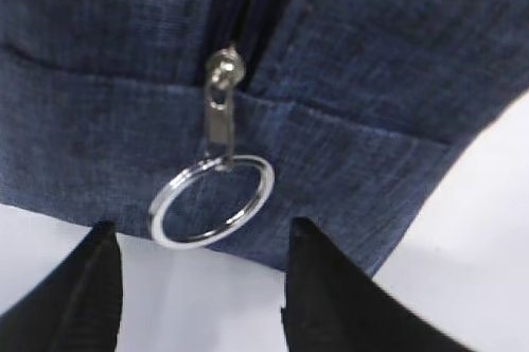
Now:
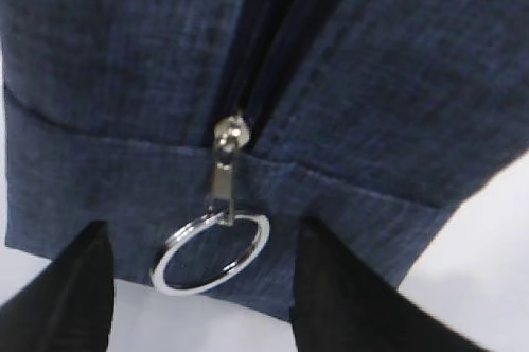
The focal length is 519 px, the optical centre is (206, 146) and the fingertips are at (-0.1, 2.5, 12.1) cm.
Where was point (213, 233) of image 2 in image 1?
[211, 180]
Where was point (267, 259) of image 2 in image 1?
[268, 208]
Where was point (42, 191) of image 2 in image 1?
[28, 138]
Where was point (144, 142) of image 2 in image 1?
[131, 80]
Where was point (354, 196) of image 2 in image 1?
[359, 136]
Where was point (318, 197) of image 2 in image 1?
[321, 139]
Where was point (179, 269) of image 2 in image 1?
[178, 219]
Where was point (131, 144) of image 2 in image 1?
[117, 82]
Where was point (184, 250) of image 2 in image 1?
[182, 199]
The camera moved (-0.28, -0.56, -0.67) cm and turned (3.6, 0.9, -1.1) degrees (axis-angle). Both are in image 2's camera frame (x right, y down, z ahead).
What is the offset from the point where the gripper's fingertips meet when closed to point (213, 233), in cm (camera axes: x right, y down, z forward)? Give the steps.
In image 1: (211, 180)
Lens distortion: small
Without the rotation = (211, 180) rotated by (-3.6, -0.9, 1.1) degrees = (202, 213)
Shift in y = 213 − 233 = -20 px
Pixels from centre = 213 − 146 = 67 px
Depth = (focal length × move down − pixels from centre × move ahead) / shift = (519 × (-0.56) − 67 × (-0.67)) / (-20) = (-290.64 − (-44.89)) / (-20) = -245.75 / (-20) = 12.3 cm
Right of the camera = (x − centre x) × depth / focal length = (213 − 206) × 12.3 / 519 = 0.2 cm
Down from the camera = (y − centre y) × depth / focal length = (233 − 146) × 12.3 / 519 = 2.1 cm
Offset = (right, down, depth) − fingertips = (0.2, 2.1, 12.3) − (-0.1, 2.5, 12.1) = (0.3, -0.4, 0.2) cm
Between the fingers? yes
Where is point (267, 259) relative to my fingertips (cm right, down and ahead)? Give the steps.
In image 1: (268, 208)
Lens distortion: small, but there's too little parallax to triangulate reliably
Depth by eye ≈ 13.8 cm
Right of the camera = (x − centre x) × depth / focal length = (267 − 206) × 13.8 / 519 = 1.6 cm
Down from the camera = (y − centre y) × depth / focal length = (259 − 146) × 13.8 / 519 = 3.0 cm
Offset = (right, down, depth) − fingertips = (1.6, 3.0, 13.8) − (-0.1, 2.5, 12.1) = (1.7, 0.5, 1.7) cm
Between the fingers? maybe
